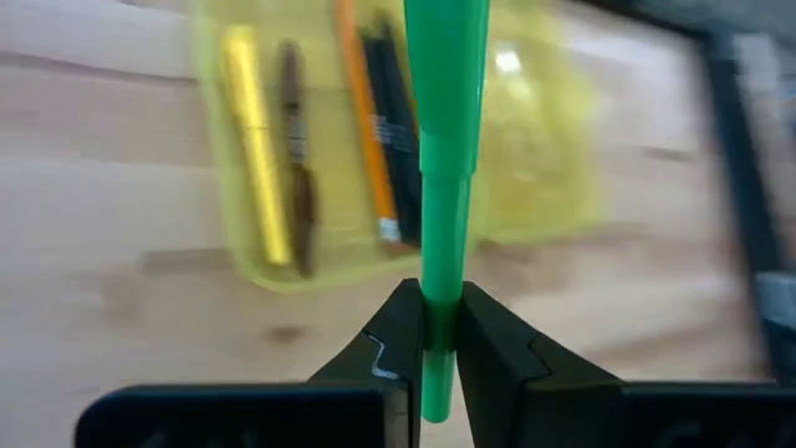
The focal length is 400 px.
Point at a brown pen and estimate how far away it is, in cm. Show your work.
Location: (302, 212)
Opposite edges: (291, 42), (307, 276)
Size in pixels = sqrt((307 - 291)^2 + (276 - 42)^2) = 235 px
Real size: about 14.3 cm
Distance = focal length * real size / size in pixels = 400 * 14.3 / 235 = 24.3 cm
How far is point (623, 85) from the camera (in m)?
0.403
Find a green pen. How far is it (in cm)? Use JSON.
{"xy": [445, 23], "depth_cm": 6.2}
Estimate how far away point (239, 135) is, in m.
0.225
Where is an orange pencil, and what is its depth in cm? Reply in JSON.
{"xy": [355, 76], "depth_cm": 25.8}
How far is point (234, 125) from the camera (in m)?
0.226
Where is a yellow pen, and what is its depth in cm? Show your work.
Location: (241, 70)
Opposite edges: (236, 27), (275, 264)
Size in pixels = sqrt((275 - 236)^2 + (264 - 27)^2) = 240 px
Real size: about 13.5 cm
Distance = focal length * real size / size in pixels = 400 * 13.5 / 240 = 22.5 cm
